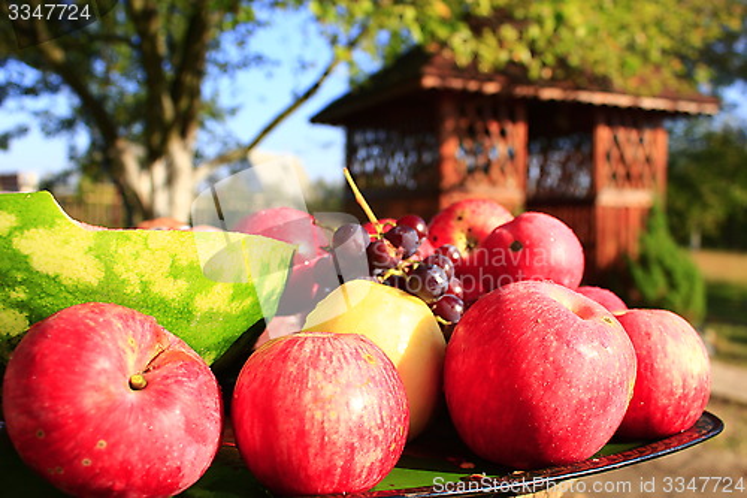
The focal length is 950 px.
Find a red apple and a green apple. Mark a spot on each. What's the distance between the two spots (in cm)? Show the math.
Red apple: at (538, 376), depth ~ 41.5 cm
Green apple: at (390, 337), depth ~ 43.1 cm
Offset in the image plane ~ 6.6 cm
Depth offset = 43.1 - 41.5 = 1.6 cm
Total distance = sqrt(offset in the image plane**2 + depth offset**2) = sqrt(6.6**2 + 1.6**2) = 6.8 cm
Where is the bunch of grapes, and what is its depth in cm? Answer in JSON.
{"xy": [408, 263], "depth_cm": 45.1}
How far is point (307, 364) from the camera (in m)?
0.408
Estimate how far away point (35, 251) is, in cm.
41.2
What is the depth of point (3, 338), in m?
0.415
